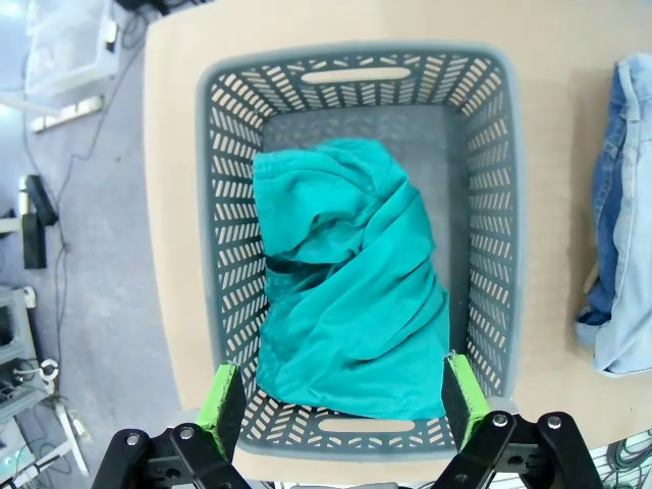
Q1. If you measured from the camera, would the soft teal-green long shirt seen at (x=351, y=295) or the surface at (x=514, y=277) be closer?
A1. the surface at (x=514, y=277)

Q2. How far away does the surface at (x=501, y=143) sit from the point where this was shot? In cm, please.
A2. 23.7 cm

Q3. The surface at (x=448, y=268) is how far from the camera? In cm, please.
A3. 35.0 cm

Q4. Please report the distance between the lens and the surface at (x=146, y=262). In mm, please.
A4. 1310 mm

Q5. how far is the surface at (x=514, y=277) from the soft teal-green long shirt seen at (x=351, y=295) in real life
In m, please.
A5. 0.120 m

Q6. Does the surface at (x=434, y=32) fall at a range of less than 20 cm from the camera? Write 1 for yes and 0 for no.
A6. 0

